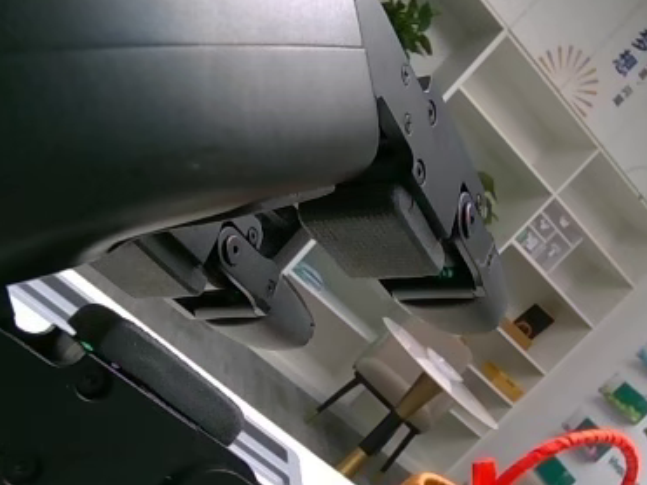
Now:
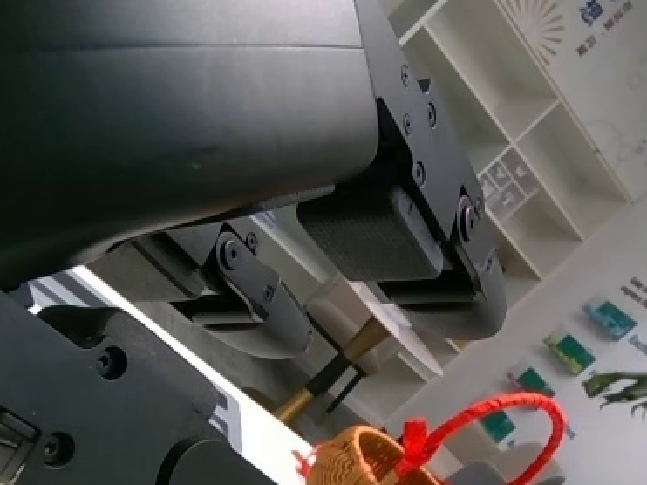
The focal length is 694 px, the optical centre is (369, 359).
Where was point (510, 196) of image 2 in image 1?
[555, 247]
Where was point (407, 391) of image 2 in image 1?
[461, 447]
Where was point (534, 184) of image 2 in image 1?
[579, 233]
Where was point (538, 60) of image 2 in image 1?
[574, 112]
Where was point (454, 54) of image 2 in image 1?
[491, 113]
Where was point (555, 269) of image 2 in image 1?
[606, 317]
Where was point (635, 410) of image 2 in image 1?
out of view
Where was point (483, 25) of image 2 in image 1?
[518, 83]
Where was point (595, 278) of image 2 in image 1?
out of view
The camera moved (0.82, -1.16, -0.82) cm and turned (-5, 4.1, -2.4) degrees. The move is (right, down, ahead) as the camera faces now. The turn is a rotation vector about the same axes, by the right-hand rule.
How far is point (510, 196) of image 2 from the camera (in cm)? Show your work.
In image 1: (555, 247)
Lens distortion: small
With the camera's turn undone = (555, 247) rotated by (5, -4.1, 2.4) degrees = (511, 193)
Disparity in y = 193 − 196 = -3 px, too small to triangulate
Estimated depth ≈ 395.7 cm
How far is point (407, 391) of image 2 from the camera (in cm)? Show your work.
In image 1: (461, 447)
Lens distortion: small
With the camera's turn undone = (461, 447) rotated by (5, -4.1, 2.4) degrees = (408, 388)
Disparity in y = 388 − 391 = -3 px, too small to triangulate
Estimated depth ≈ 419.6 cm
